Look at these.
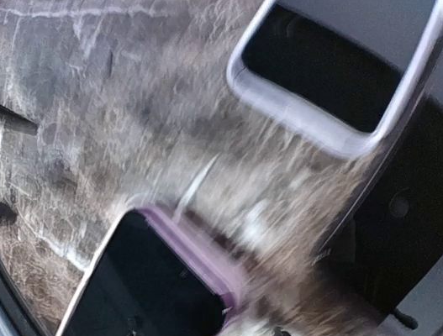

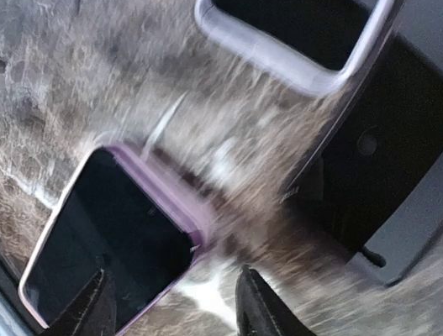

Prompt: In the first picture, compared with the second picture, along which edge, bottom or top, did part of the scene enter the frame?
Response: top

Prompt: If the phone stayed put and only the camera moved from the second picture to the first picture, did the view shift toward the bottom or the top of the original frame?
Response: the top

